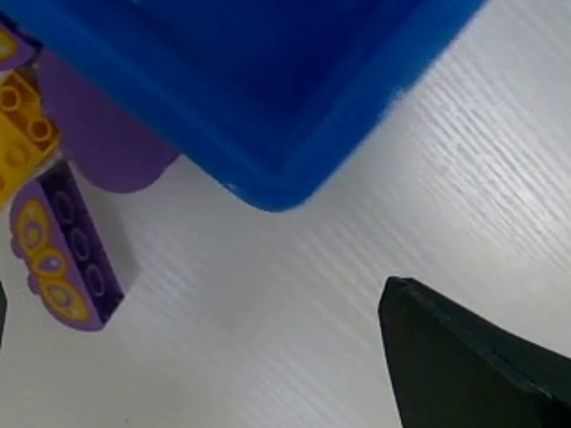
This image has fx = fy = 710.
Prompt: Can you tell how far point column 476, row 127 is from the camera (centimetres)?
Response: 26.7

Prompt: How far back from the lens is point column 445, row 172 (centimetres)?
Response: 27.2

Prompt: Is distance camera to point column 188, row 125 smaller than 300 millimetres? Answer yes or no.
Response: yes

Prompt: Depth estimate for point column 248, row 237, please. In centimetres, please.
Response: 28.3

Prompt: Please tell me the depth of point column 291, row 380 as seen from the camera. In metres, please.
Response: 0.300

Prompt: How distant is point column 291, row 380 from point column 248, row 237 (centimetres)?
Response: 6.4

